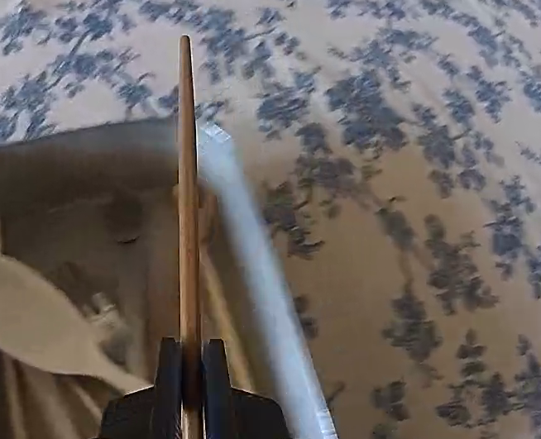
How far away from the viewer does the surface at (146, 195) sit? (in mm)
242
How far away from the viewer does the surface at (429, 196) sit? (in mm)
286
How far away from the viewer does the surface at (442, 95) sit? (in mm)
335
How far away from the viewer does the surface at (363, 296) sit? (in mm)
245
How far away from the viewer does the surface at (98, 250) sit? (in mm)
224
